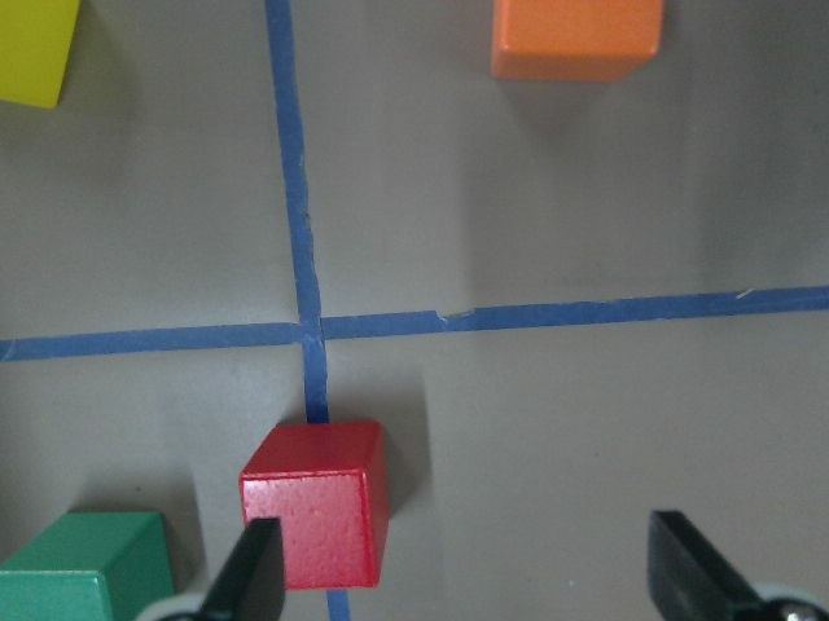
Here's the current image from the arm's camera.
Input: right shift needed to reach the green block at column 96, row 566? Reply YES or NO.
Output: NO
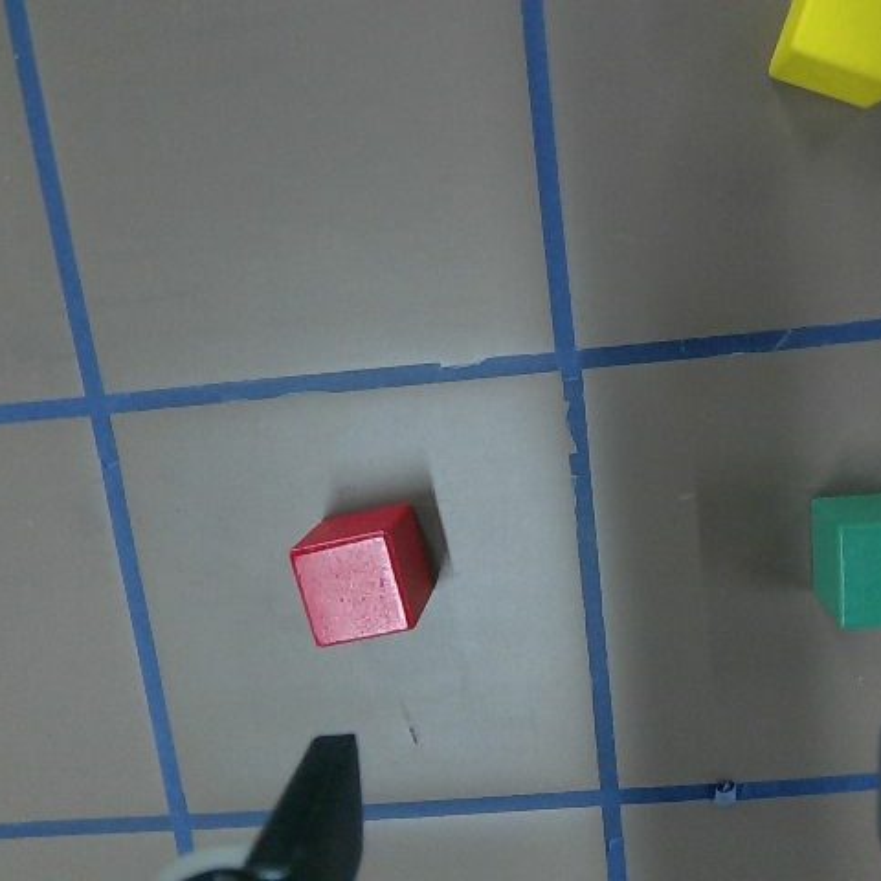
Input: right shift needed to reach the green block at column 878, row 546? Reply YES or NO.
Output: YES
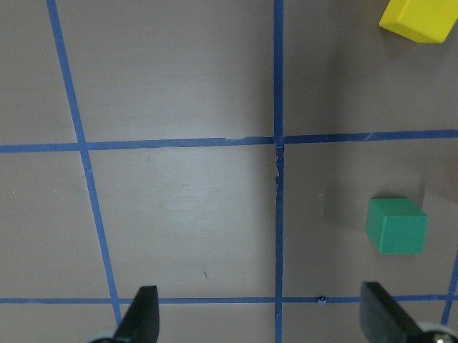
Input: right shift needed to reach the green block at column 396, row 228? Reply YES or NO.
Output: YES
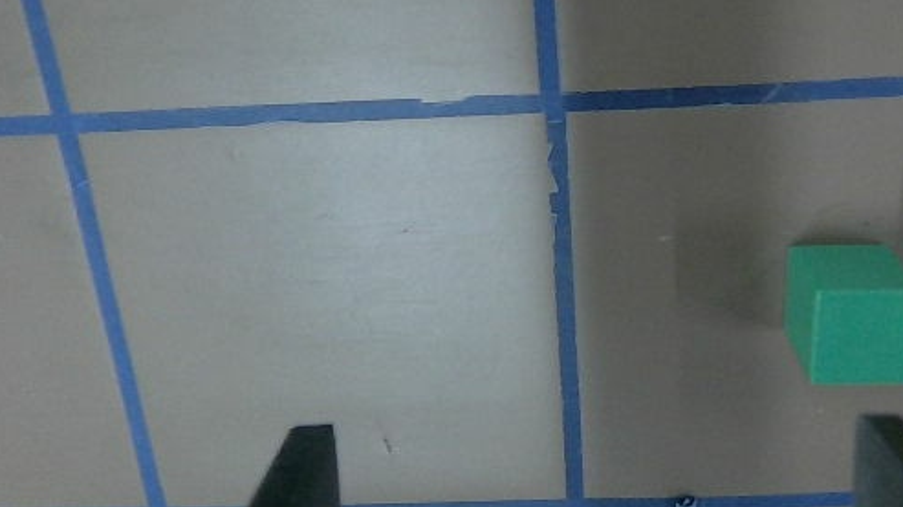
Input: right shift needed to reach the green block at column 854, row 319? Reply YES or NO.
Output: YES
